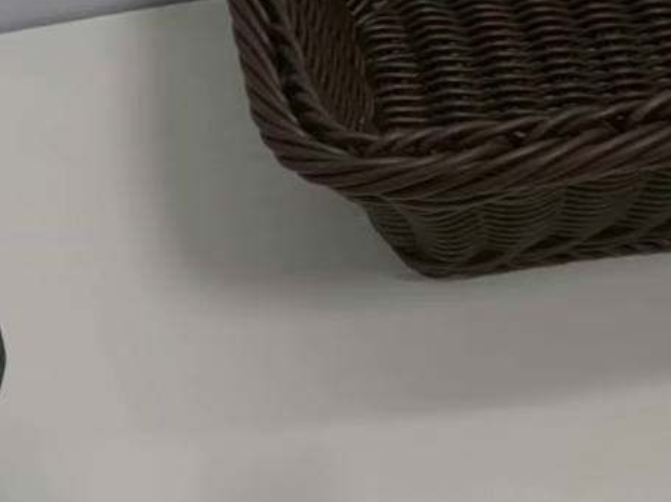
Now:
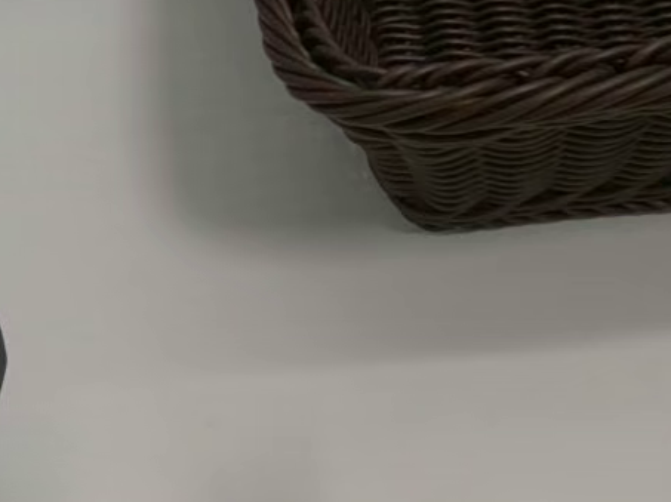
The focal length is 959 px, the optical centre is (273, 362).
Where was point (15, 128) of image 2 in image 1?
[10, 180]
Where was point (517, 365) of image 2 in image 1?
[527, 416]
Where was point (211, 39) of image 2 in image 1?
[204, 81]
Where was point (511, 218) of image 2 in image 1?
[516, 262]
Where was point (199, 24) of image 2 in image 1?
[192, 66]
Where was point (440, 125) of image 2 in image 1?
[437, 191]
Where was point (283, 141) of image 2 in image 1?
[281, 186]
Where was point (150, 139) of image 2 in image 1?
[146, 189]
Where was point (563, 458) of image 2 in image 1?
out of view
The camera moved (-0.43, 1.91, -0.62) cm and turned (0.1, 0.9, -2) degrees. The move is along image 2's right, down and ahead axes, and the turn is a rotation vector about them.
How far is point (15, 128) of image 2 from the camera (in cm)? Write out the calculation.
Same point in image 1: (10, 180)
Lens distortion: small
Without the rotation = (10, 180) rotated by (-0.1, -0.9, 2) degrees = (0, 172)
Shift in y = 172 − 128 = 44 px
Pixels from centre = 172 − 362 = -190 px
Depth = (focal length × move down − pixels from centre × move ahead) ÷ shift = (959 × 1.91 − (-190) × (-0.62)) ÷ 44 = (1831.69 − 117.8) ÷ 44 = 1713.89 ÷ 44 = 39.0 cm
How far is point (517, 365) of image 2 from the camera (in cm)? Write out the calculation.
Same point in image 1: (527, 416)
Lens distortion: small
Without the rotation = (527, 416) rotated by (-0.1, -0.9, 2) degrees = (509, 426)
Shift in y = 426 − 365 = 61 px
Pixels from centre = 426 − 362 = 64 px
Depth = (focal length × move down − pixels from centre × move ahead) ÷ shift = (959 × 1.91 − 64 × (-0.62)) ÷ 61 = (1831.69 − (-39.68)) ÷ 61 = 1871.37 ÷ 61 = 30.7 cm
